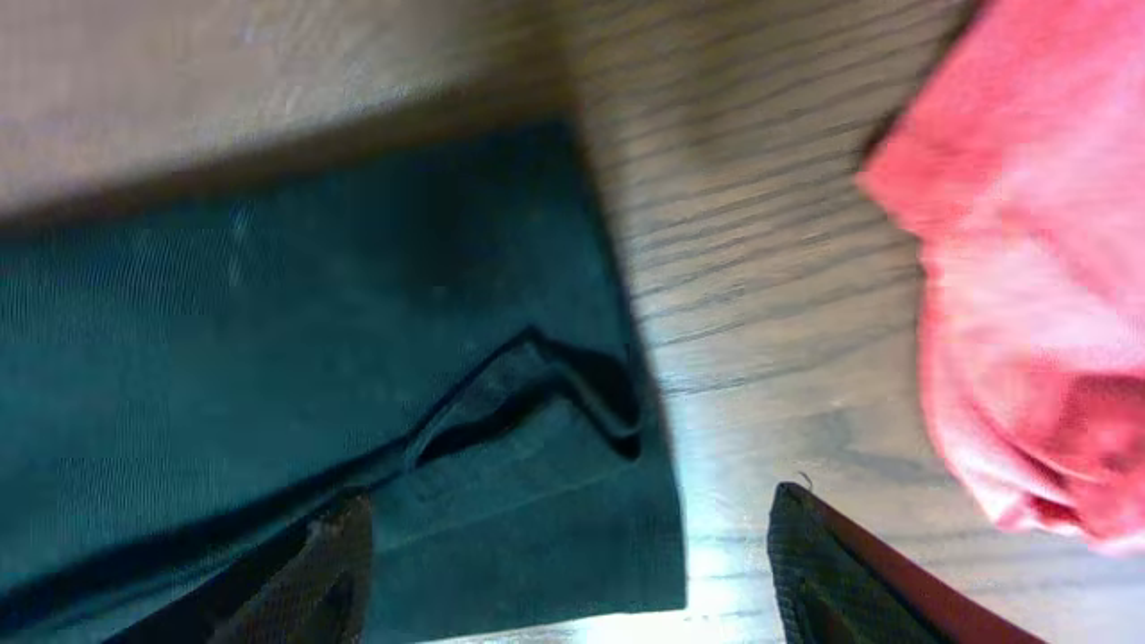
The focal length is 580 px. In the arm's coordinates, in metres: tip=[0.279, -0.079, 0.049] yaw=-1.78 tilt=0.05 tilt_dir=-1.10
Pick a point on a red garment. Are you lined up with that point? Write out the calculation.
Red garment: at (1036, 306)
Going straight down, the gripper lands at: (558, 357)
Error right in the image ~ 0.121 m
Error up in the image ~ 0.017 m
Image right, in the arm's axes = (cos(yaw), sin(yaw)) = (cos(-1.78), sin(-1.78)) = (-0.208, -0.978)
Image up, in the arm's axes = (-sin(yaw), cos(yaw)) = (0.978, -0.208)
Move = error right * image right + error up * image up = 0.121 * (-0.208, -0.978) + 0.017 * (0.978, -0.208) = (-0.009, -0.122) m
Target = tip + move = (0.279, -0.079) + (-0.009, -0.122) = (0.270, -0.201) m
Distance to move = sqrt((-0.009)**2 + (-0.122)**2) = 0.122 m
Lined up (within 0.02 m)? 0.122 >= 0.02, so no
